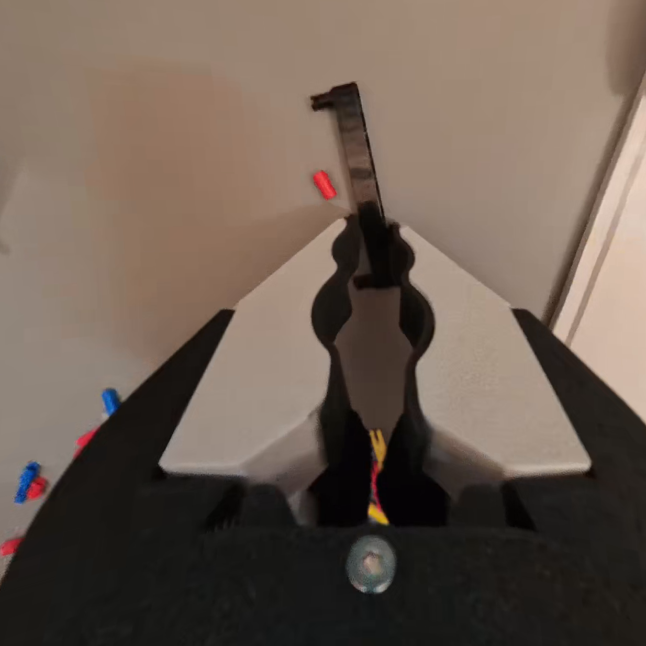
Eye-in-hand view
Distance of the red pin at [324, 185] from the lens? ~5.6 inches
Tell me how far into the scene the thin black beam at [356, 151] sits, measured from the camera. ~5.4 inches
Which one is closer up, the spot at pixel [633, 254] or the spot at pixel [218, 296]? the spot at pixel [633, 254]
